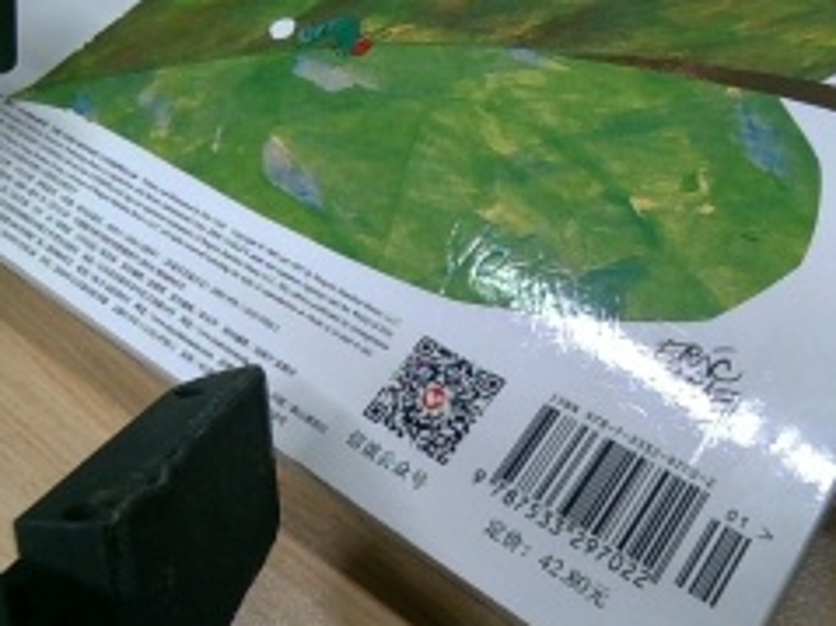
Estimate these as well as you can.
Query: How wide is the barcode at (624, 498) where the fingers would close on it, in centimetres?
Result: Approximately 1.1 centimetres.
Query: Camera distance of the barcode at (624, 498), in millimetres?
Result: Roughly 86 millimetres from the viewpoint.
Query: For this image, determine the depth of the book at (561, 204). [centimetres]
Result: It's roughly 10.5 centimetres from the lens.
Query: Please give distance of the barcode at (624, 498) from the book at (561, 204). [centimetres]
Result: Approximately 4.3 centimetres.
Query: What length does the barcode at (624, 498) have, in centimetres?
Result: I'd say 2.2 centimetres.
